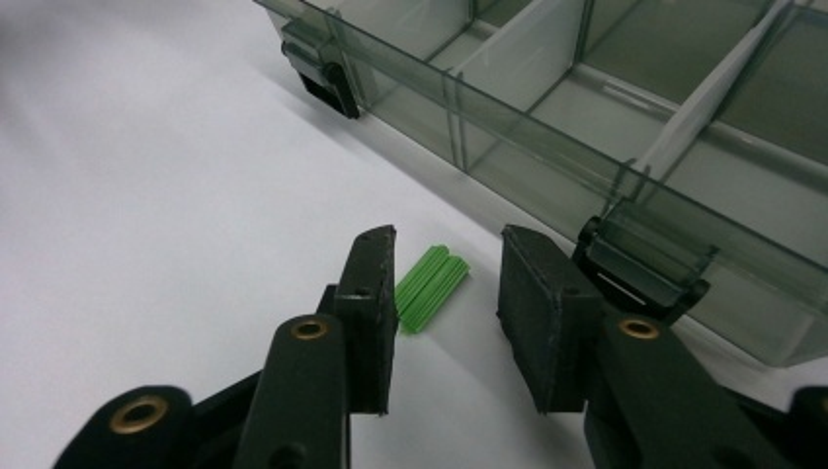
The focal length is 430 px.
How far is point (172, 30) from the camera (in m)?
0.213
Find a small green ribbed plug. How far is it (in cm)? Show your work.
Position in the image: (430, 292)
Opposite edges: (407, 274), (442, 303)
Size in pixels = √((442 - 407)² + (303 - 274)²) = 45 px
Real size ≈ 1.3 cm
Depth = focal length · real size / size in pixels = 430 · 1.3 / 45 = 12.4 cm
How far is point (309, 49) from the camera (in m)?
0.135
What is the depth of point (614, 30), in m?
0.133
